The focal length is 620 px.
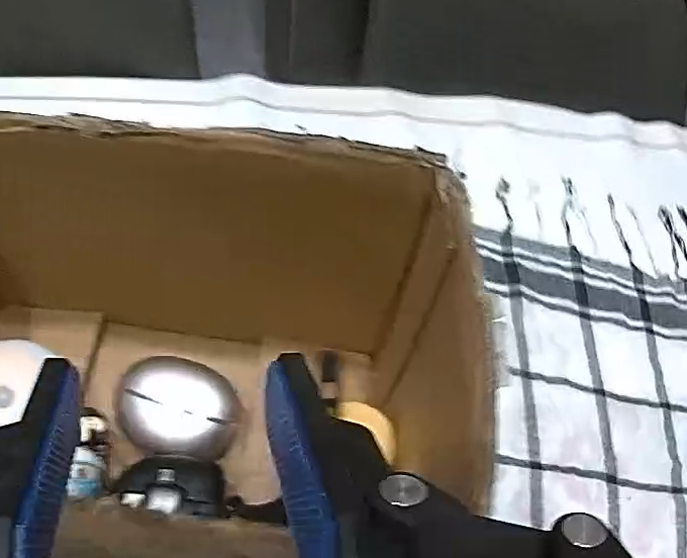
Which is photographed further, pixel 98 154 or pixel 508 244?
pixel 508 244

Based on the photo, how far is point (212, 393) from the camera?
29.4cm

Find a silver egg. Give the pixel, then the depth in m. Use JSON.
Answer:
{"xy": [182, 409], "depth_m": 0.285}

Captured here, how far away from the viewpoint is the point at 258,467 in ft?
0.979

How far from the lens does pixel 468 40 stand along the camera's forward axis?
546 millimetres

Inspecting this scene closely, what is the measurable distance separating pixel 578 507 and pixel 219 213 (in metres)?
0.248

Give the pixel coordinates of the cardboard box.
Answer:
[163, 551]

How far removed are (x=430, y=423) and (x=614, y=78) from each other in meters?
0.491

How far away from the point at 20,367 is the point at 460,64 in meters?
0.459

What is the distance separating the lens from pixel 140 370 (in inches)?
11.56

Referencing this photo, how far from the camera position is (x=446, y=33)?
542 mm

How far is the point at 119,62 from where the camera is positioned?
50.1 cm

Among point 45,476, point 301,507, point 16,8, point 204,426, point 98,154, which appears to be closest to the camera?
point 45,476

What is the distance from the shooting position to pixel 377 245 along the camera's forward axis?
27.5 centimetres

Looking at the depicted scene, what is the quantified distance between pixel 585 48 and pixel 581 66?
0.019 metres

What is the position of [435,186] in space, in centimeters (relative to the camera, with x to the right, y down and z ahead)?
(3.7, -3.5, 23.9)

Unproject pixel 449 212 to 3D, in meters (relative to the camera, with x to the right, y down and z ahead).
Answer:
(0.039, -0.023, 0.227)

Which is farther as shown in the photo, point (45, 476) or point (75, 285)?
point (75, 285)

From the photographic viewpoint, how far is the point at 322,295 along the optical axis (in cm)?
30.3
